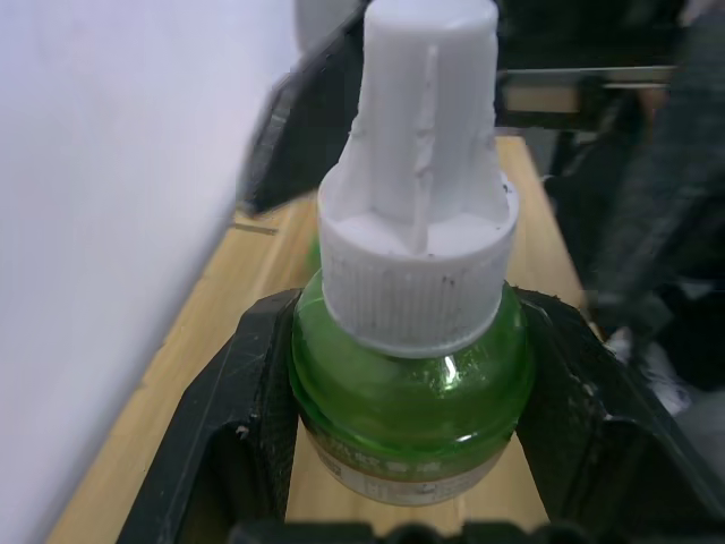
distance camera the white cap at (412, 194)
1. 3.6 cm
2. 5.4 cm
=> 2
Any idea how far the white cap at (412, 194) is from the surface at (554, 355)?
1. 6.5 cm
2. 3.4 cm
=> 2
Which is closest to the camera between the surface at (517, 430) and the surface at (348, 181)?
1. the surface at (348, 181)
2. the surface at (517, 430)
=> 1
Can you tell me which is farther away, the surface at (43, 510) or the surface at (365, 413)?
1. the surface at (43, 510)
2. the surface at (365, 413)
=> 1
Distance of the surface at (308, 111) from the lens?
1. 40.5 cm
2. 19.4 cm
3. 9.3 cm
4. 84.5 cm
=> 3
Tell me the distance between the surface at (43, 510) and the surface at (269, 180).
1. 22.7 cm
2. 12.4 cm
3. 6.8 cm
=> 1
So how far away from us is the surface at (554, 355) in this picture?
1. 4.2 cm
2. 10.4 cm
3. 6.6 cm
4. 2.7 cm
=> 3
How far from the surface at (348, 181) is the surface at (308, 111)?
1. 4.3 cm
2. 6.9 cm
=> 1
